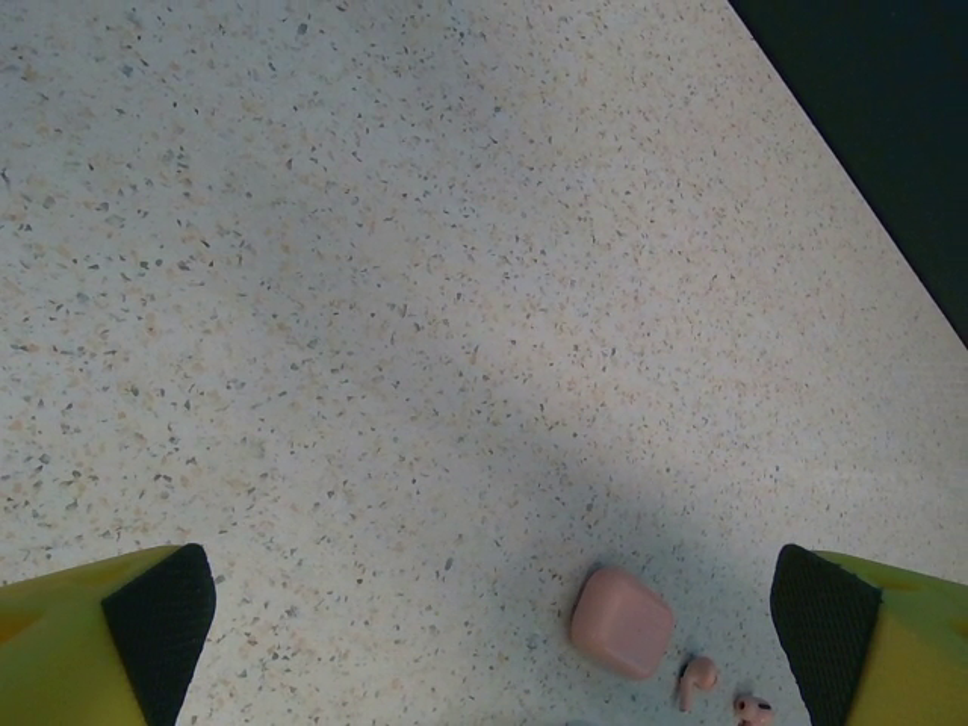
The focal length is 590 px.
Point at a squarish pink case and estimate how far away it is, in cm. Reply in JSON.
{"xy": [620, 620], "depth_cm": 28.7}
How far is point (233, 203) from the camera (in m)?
0.220
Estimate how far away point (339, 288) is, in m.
0.241
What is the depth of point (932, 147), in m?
0.429
